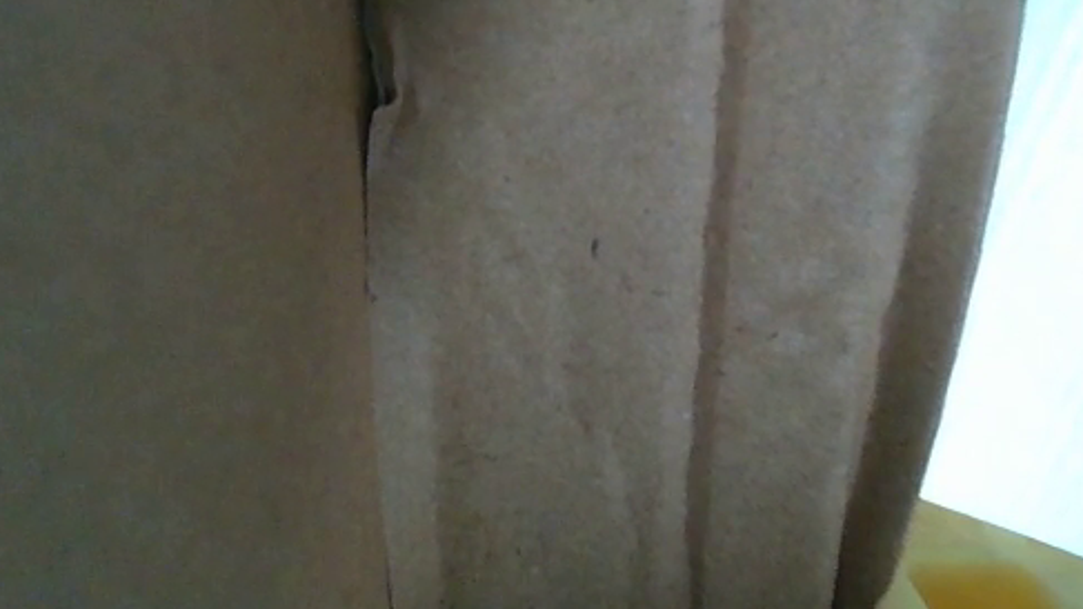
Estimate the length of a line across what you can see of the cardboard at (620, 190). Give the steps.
Actual size ≈ 4.5 cm
Endpoints: (370, 190), (988, 190)
Size in pixels = 988 − 370 = 618 px
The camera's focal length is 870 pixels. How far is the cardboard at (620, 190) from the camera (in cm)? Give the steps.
Distance = focal length × actual size ÷ size in pixels = 870 × 4.5 ÷ 618 = 6.3 cm
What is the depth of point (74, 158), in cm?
3.9
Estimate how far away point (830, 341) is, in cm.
6.6
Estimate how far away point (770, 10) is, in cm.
6.1
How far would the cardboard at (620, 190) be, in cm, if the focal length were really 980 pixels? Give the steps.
Distance = focal length × actual size ÷ size in pixels = 980 × 4.5 ÷ 618 = 7.1 cm
